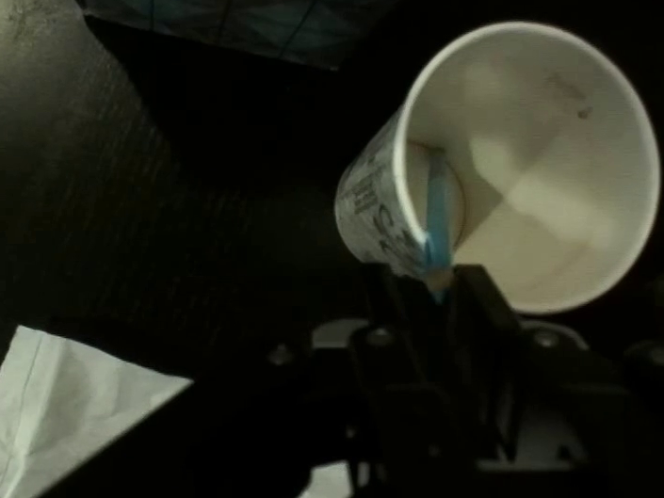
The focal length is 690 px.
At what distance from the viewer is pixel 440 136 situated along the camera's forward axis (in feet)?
0.924

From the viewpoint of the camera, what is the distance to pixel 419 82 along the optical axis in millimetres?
195

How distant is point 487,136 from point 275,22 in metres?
0.094

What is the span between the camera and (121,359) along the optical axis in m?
0.277

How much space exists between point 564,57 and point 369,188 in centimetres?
7.5

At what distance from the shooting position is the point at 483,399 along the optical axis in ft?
0.485

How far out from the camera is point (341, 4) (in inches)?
9.51

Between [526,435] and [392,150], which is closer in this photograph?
[526,435]

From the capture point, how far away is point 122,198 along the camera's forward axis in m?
0.282

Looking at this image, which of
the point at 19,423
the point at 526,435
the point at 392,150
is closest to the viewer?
the point at 526,435

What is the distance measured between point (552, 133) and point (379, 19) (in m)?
0.075

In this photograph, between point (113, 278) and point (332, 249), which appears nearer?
point (113, 278)

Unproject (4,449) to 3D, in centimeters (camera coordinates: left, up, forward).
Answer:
(12.1, -7.4, 25.0)

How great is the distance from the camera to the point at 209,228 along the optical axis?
29.1cm

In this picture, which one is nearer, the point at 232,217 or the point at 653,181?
the point at 653,181

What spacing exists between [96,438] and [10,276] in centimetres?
7.2

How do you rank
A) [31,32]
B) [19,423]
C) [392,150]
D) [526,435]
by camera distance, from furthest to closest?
1. [31,32]
2. [19,423]
3. [392,150]
4. [526,435]

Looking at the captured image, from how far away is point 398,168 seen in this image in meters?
0.198

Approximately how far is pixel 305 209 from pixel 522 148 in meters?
0.093

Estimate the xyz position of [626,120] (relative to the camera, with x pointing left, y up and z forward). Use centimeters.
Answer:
(-9.4, 4.1, 22.5)

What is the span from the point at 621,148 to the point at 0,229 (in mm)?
230

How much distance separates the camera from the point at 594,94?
0.754ft

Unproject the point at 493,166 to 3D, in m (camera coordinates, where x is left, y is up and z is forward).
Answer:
(-0.066, 0.034, 0.287)
